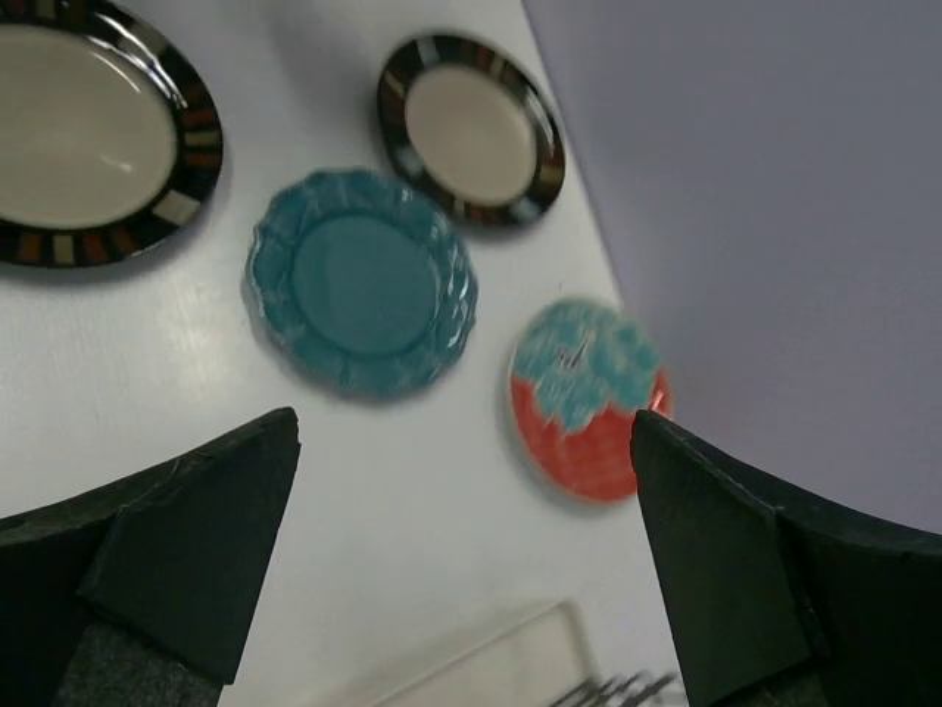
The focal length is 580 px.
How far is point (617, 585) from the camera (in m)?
0.58
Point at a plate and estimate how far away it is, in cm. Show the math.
Pixel: (361, 276)
Endpoints: (277, 194), (448, 365)
Apparent size = √((448 - 277)² + (365 - 194)²) = 242 px
True size ≈ 20.2 cm
Distance = focal length · true size / apparent size = 580 · 20.2 / 242 = 48.4 cm
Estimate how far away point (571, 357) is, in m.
0.61
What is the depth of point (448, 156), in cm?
58.6
